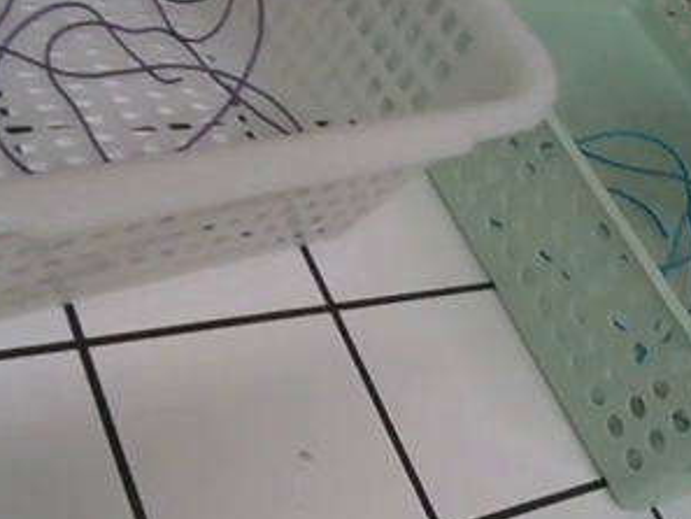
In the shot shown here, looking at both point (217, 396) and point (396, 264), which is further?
point (396, 264)

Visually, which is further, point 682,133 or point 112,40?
point 682,133

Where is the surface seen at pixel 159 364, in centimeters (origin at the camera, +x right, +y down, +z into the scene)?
(-6.4, 3.7, 32.0)

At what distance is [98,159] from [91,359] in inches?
3.50

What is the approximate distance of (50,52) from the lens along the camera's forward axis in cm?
39.1

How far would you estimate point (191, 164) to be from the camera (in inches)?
9.38

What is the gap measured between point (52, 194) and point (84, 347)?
0.110m

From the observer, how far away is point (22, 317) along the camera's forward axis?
312 millimetres

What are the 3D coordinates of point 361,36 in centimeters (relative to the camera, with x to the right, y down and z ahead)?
(0.7, -8.9, 38.3)

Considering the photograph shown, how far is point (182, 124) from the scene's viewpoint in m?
0.394

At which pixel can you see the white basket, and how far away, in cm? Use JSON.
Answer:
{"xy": [105, 180], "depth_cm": 22.4}

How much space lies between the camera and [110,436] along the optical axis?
0.296m

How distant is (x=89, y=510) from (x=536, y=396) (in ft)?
0.613

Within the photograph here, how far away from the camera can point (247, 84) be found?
1.350 feet

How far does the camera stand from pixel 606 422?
35.3 cm

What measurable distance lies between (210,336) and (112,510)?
0.255 feet

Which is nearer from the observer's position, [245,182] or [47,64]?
[245,182]

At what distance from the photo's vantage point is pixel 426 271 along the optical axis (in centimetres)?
39.8
